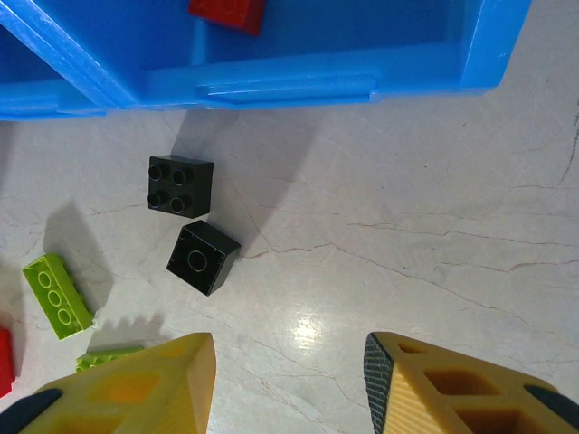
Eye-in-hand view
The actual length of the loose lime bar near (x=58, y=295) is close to 6 centimetres.
